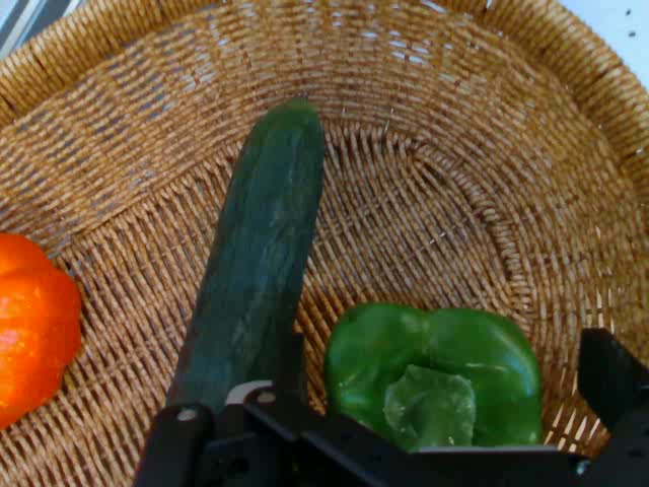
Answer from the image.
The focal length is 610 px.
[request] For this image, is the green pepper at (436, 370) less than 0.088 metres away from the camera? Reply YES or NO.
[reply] NO
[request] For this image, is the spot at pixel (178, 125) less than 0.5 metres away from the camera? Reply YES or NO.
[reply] YES
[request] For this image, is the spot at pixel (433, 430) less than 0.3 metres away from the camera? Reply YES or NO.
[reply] YES
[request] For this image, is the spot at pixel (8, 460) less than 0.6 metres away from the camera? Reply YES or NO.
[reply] YES
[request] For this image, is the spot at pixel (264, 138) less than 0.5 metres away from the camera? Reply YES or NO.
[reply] YES
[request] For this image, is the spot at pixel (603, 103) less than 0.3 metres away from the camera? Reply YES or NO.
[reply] YES
